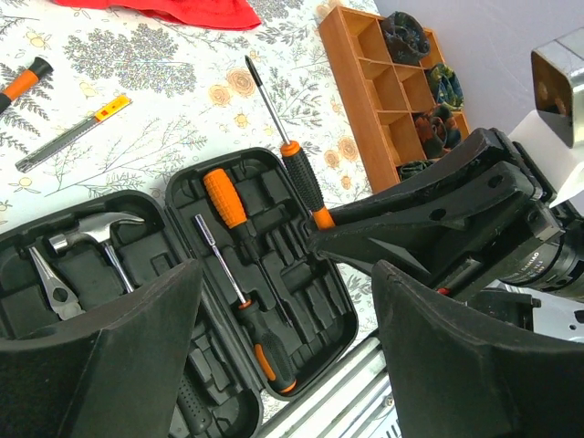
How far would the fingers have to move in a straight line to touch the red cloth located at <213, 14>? ~42.1cm.
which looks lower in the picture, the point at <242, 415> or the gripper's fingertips The point at <242, 415>.
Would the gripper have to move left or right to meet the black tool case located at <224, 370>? Left.
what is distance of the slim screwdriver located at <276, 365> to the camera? ~34.8cm.
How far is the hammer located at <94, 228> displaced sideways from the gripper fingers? 16.5cm to the left.
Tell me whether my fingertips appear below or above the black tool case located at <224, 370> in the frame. Above.
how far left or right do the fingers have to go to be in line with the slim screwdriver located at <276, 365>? 1.3cm to the left.
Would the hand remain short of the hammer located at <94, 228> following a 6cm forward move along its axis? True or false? True.
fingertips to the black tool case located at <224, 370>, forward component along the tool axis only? ~2.7cm.
